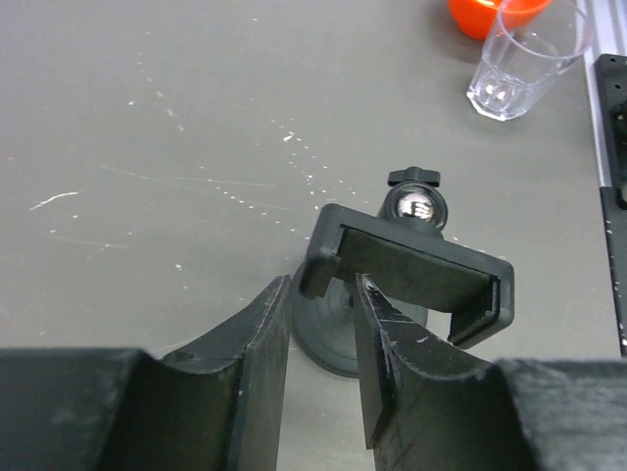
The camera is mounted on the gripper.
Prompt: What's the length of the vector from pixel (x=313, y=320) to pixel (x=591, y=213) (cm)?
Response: 28.6 cm

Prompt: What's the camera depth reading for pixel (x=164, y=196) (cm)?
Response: 34.7 cm

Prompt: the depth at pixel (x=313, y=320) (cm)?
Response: 30.1 cm

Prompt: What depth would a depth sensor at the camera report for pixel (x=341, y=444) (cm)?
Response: 27.5 cm

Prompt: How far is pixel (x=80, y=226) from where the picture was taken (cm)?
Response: 33.1 cm

